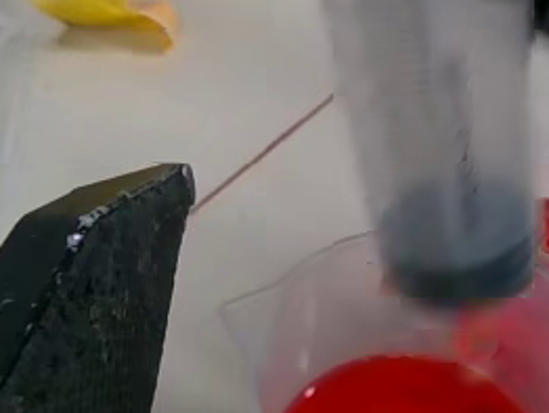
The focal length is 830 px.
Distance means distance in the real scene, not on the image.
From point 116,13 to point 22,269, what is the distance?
1.313ft

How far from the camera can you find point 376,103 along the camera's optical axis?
0.156 metres

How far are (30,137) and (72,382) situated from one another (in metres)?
0.363

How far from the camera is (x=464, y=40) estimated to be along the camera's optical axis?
0.143 metres

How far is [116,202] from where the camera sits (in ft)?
0.278

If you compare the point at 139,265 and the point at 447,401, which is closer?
the point at 139,265

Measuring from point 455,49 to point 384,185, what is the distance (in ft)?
0.124

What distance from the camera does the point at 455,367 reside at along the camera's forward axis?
25.5 centimetres

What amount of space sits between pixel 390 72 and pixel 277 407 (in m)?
0.126

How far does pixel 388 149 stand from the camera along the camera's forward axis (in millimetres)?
163

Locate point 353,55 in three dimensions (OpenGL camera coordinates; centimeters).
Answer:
(1.5, 2.8, -15.1)

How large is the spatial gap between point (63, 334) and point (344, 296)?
17.4cm

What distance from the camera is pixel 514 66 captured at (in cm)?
14.9

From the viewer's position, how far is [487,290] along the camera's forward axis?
18.2 centimetres

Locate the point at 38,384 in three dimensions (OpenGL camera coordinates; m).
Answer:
(-0.018, -0.014, -0.068)

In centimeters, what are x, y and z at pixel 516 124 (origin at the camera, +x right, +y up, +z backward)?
(4.8, 1.6, -15.9)

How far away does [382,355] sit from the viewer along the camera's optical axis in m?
0.260

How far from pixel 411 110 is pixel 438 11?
0.071 feet

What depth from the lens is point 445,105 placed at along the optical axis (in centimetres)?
15.2
